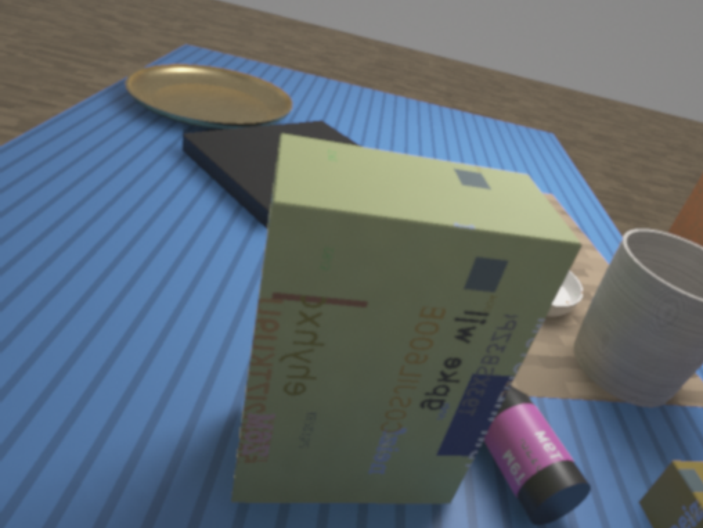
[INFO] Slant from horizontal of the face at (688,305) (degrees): 90 degrees
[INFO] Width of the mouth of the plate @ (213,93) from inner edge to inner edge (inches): 8.7 inches
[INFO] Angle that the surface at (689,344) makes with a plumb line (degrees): 2 degrees
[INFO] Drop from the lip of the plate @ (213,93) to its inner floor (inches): 0.8 inches
